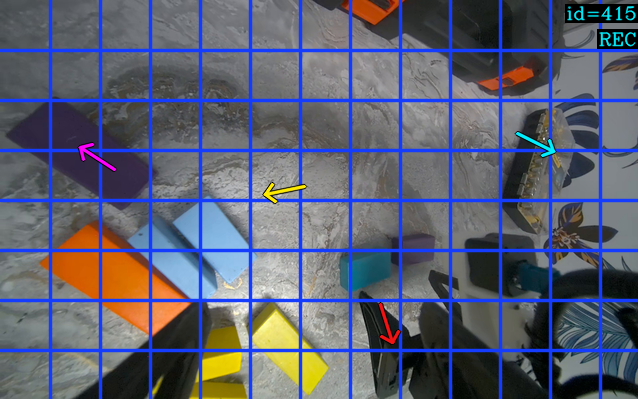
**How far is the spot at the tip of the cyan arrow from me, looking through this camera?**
Relative to the camera, the spot at the tip of the cyan arrow sits at a depth of 37.9 centimeters.

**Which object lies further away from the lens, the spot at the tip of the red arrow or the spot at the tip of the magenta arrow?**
Between the spot at the tip of the red arrow and the spot at the tip of the magenta arrow, the more distant from the lens is the spot at the tip of the red arrow.

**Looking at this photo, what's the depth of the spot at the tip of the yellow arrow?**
The spot at the tip of the yellow arrow has a depth from the camera of 19.3 centimeters.

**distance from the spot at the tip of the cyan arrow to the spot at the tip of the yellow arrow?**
Measured point to point, the spot at the tip of the cyan arrow and the spot at the tip of the yellow arrow are 49.1 centimeters apart.

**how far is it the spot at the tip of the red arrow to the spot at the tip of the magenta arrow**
The spot at the tip of the red arrow and the spot at the tip of the magenta arrow sit about 25.3 centimeters from each other.

